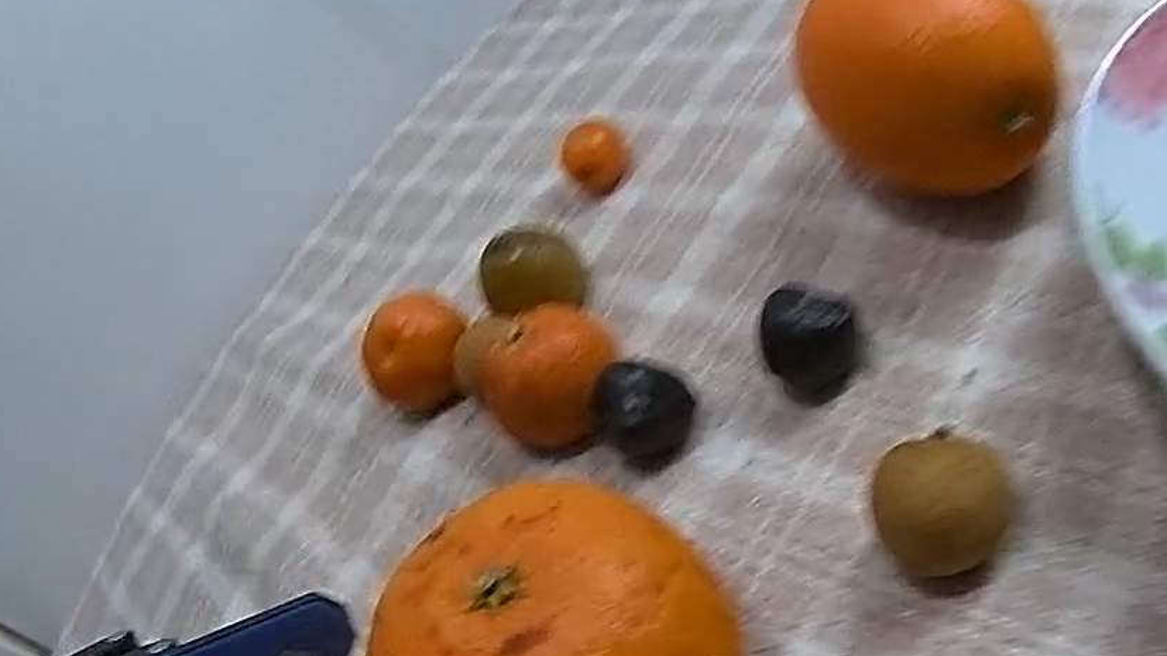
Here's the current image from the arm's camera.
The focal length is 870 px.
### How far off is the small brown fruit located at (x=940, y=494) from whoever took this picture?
15.7 cm

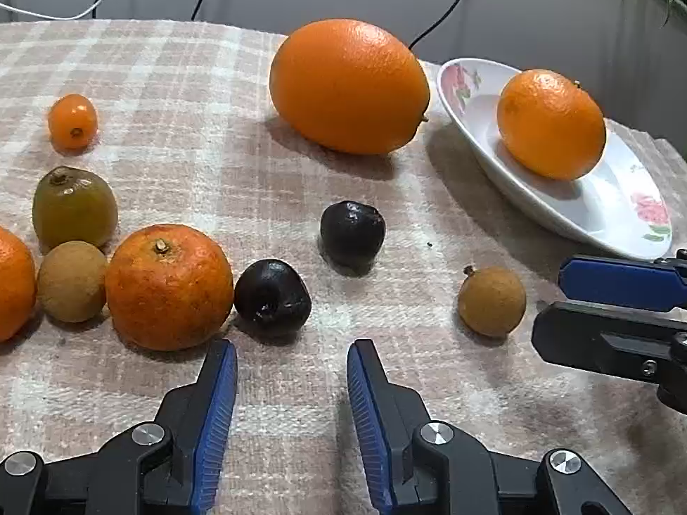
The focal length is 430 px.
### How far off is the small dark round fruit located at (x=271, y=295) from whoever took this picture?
12.9 cm

